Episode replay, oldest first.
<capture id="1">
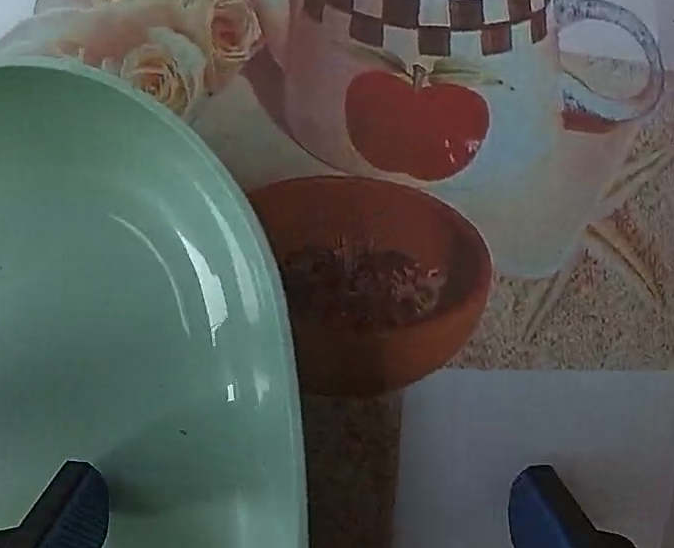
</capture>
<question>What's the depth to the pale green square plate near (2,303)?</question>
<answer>roughly 13.2 cm</answer>
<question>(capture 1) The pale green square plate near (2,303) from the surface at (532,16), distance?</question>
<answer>roughly 14.4 cm</answer>
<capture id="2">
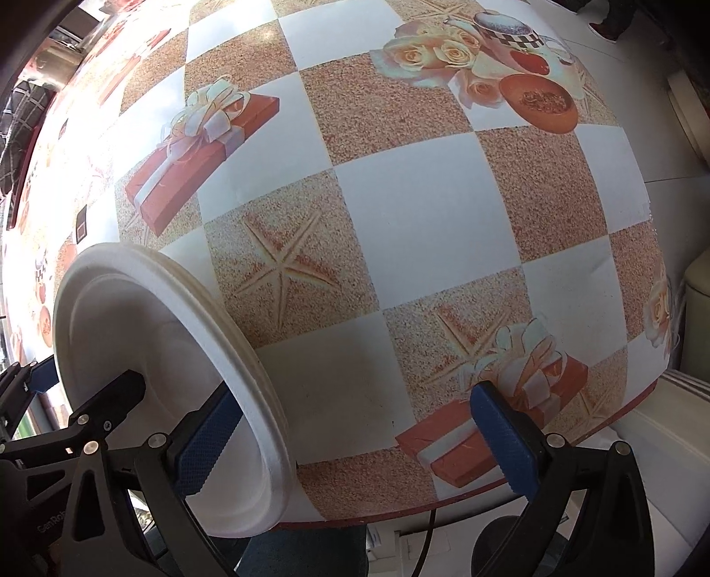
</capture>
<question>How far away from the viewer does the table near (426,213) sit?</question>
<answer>roughly 10.5 cm</answer>
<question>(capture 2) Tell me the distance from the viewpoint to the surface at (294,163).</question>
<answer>roughly 10.6 cm</answer>
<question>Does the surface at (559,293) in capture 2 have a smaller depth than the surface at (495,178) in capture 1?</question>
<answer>yep</answer>
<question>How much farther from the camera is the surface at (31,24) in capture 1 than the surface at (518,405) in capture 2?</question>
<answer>2.5 cm</answer>
